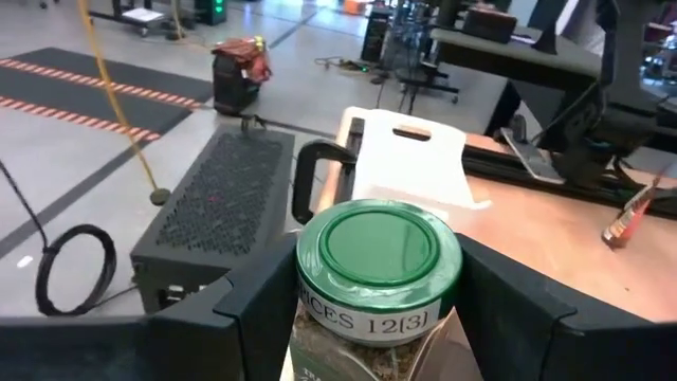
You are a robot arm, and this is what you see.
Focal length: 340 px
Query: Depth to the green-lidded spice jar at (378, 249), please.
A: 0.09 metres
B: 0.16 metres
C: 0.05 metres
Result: A
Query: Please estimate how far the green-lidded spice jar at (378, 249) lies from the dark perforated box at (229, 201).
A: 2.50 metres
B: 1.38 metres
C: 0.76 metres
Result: C
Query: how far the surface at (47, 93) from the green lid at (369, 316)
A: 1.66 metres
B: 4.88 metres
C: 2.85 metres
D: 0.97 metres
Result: C
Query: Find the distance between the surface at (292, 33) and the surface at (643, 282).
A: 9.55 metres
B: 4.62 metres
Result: B
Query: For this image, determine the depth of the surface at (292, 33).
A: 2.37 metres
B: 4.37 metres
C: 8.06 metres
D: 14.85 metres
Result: B
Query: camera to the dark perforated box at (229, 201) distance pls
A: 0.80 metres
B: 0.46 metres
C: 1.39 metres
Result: A
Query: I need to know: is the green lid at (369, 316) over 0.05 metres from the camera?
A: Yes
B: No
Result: A
